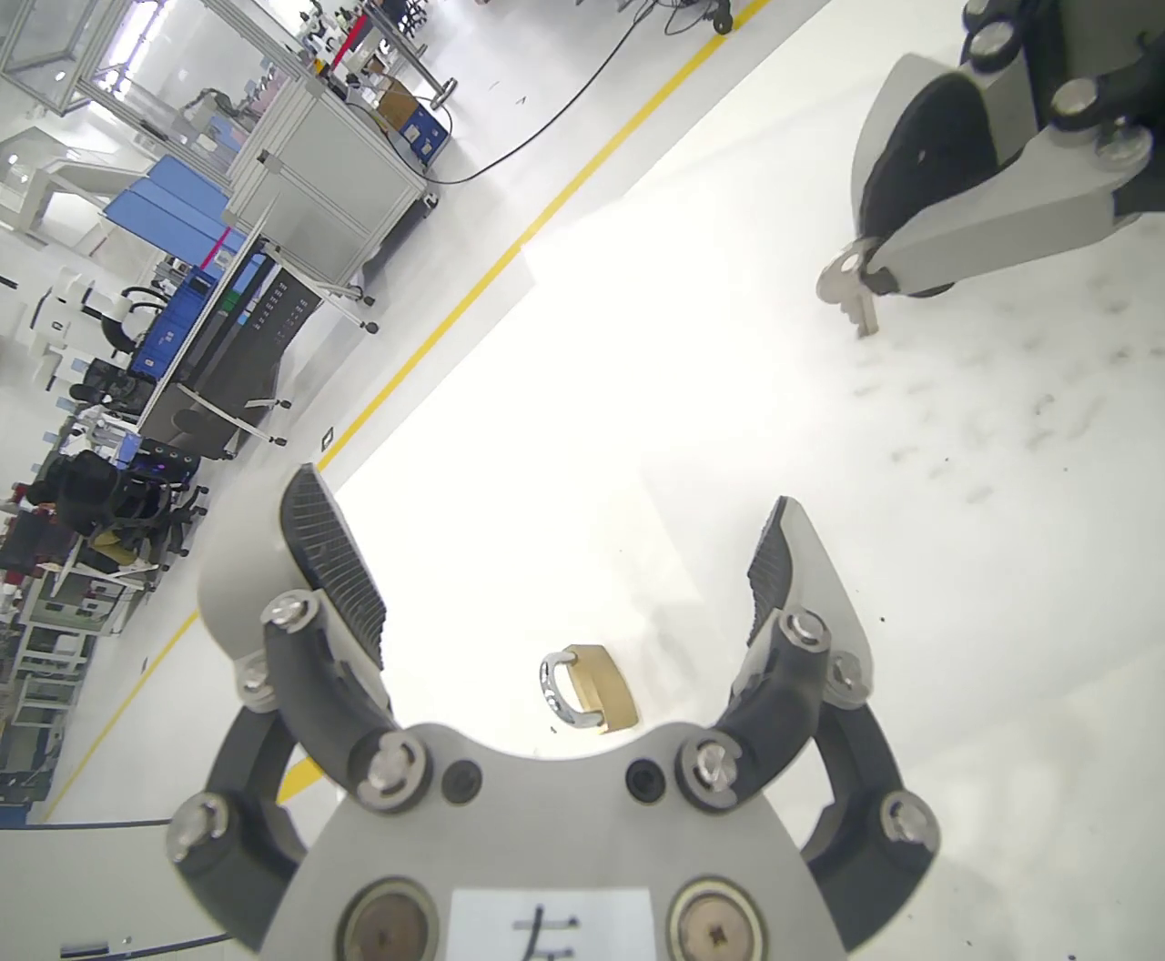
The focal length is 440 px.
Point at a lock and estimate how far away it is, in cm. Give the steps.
Pixel: (608, 705)
Endpoints: (567, 647), (602, 732)
Size in pixels = sqrt((602 - 567)**2 + (732 - 647)**2) = 92 px
True size ~ 4.2 cm
Distance from the camera = focal length * true size / size in pixels = 440 * 4.2 / 92 = 20.1 cm
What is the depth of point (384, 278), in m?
2.802
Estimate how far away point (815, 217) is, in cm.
26.2
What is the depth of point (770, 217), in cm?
28.1
